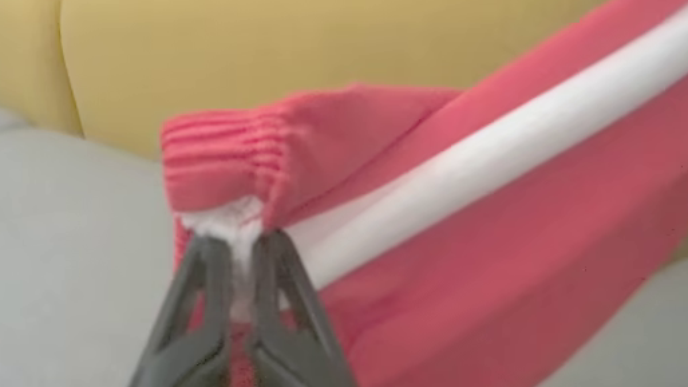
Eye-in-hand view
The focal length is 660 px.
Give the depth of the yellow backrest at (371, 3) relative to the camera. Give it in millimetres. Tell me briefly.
The distance between the lens and the yellow backrest at (371, 3) is 718 mm.

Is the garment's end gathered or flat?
Gathered

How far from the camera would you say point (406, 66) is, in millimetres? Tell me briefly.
Point (406, 66) appears at a camera distance of 704 mm.

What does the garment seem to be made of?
It seems to be made of soft, smooth fabric.

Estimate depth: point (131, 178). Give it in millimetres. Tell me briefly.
Relative to the camera, point (131, 178) sits at a depth of 928 mm.

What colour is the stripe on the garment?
White

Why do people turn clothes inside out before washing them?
It helps protect the outer side from fading and wear.

